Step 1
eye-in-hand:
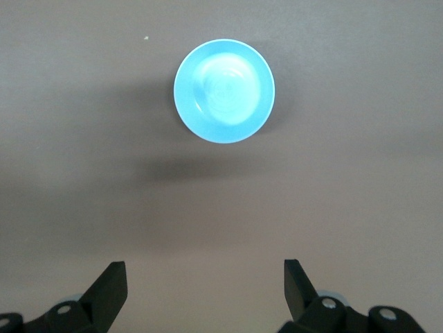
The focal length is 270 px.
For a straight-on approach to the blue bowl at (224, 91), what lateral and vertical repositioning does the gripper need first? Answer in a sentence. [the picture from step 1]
The alignment correction needed for the blue bowl at (224, 91) in the end effector's frame is 1.5 cm to the right and 13.8 cm up.

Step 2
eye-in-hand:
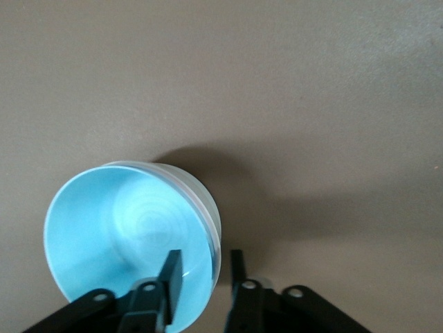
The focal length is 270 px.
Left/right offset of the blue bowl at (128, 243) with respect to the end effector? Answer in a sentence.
Taken left-right from the claw, the blue bowl at (128, 243) is located 6.2 cm to the left.

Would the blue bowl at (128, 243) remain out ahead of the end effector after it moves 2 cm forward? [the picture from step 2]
yes

